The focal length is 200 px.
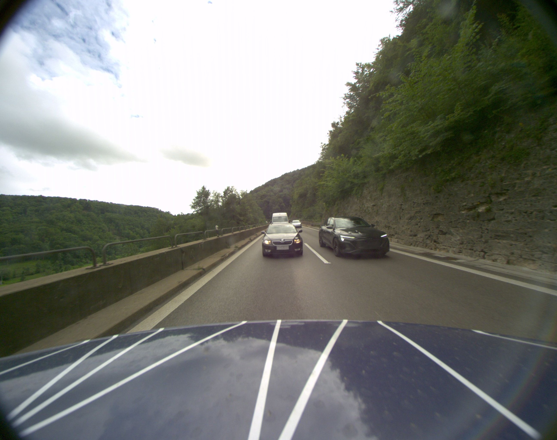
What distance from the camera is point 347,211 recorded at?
65.1 feet

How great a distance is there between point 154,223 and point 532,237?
8075 cm

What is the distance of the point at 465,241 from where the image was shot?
6720 millimetres

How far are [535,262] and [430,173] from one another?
5184mm

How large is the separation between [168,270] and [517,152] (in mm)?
10580

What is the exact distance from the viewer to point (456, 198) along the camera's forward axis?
7.47 meters

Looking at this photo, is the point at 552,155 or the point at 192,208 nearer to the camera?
the point at 552,155

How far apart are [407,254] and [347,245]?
248 centimetres

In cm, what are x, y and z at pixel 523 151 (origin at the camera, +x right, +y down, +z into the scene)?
(697, -203, 559)

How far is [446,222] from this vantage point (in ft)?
25.1

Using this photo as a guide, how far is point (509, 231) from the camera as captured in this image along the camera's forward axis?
5.52 meters

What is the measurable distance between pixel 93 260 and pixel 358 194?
58.6 ft

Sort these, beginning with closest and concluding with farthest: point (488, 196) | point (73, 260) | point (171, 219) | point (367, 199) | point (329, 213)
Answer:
point (73, 260)
point (488, 196)
point (367, 199)
point (329, 213)
point (171, 219)

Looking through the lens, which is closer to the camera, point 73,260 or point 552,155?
point 73,260

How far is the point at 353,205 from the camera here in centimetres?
1853

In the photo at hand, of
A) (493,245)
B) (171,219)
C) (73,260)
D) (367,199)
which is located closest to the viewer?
(73,260)

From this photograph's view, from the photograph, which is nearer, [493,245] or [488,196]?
[493,245]

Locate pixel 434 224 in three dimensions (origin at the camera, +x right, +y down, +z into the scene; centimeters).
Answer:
(655, 8, 825)

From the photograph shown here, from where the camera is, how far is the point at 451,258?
23.3 ft

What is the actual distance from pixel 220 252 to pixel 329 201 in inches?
780

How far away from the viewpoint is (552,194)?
478 centimetres

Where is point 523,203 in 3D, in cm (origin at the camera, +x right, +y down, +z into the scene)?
(660, -50, 529)

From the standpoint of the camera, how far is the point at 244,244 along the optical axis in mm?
13324
